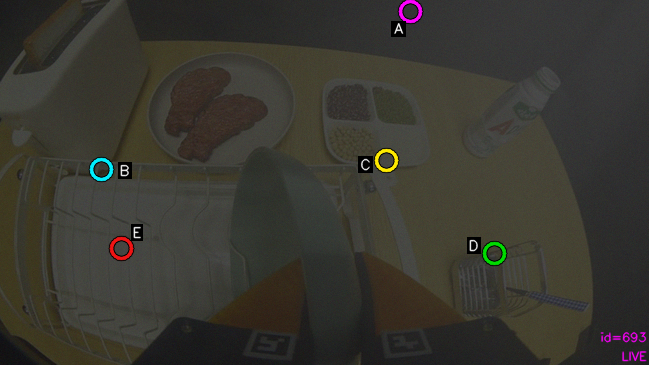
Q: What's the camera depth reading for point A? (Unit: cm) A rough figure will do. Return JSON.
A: {"value_cm": 47}
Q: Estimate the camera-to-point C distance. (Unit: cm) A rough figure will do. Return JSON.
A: {"value_cm": 37}
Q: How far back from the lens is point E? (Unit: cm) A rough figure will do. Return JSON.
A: {"value_cm": 26}
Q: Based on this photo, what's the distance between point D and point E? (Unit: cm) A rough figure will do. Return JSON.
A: {"value_cm": 41}
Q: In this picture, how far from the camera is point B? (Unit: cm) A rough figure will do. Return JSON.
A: {"value_cm": 28}
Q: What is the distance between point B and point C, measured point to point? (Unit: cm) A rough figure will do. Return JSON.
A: {"value_cm": 37}
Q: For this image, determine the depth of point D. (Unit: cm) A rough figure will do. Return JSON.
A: {"value_cm": 27}
